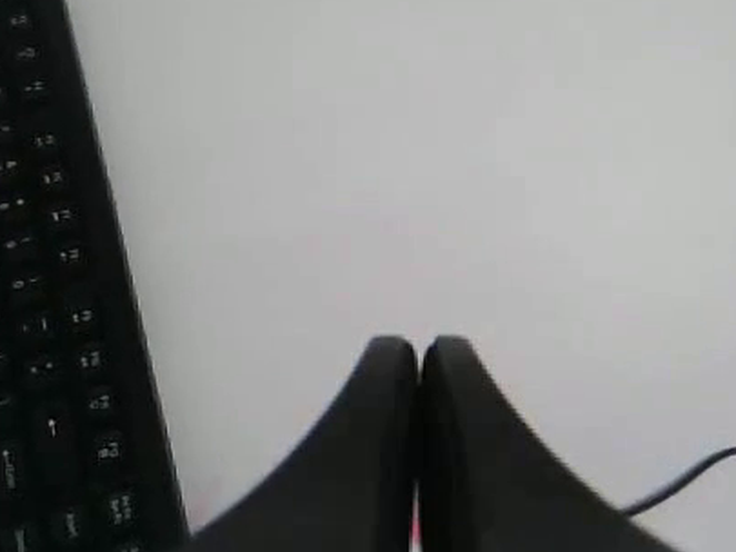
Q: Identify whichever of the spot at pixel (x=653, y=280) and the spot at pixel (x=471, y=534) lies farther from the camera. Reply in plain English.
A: Of the spot at pixel (x=653, y=280) and the spot at pixel (x=471, y=534), the more remote from the camera is the spot at pixel (x=653, y=280).
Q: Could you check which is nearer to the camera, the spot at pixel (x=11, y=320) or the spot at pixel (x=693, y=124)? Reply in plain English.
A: Comparing how far the spot at pixel (x=11, y=320) and the spot at pixel (x=693, y=124) are from the camera, the nearer is the spot at pixel (x=11, y=320).
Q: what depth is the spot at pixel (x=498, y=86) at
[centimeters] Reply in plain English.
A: Seen from the camera, the spot at pixel (x=498, y=86) lies at a depth of 45.6 centimeters.
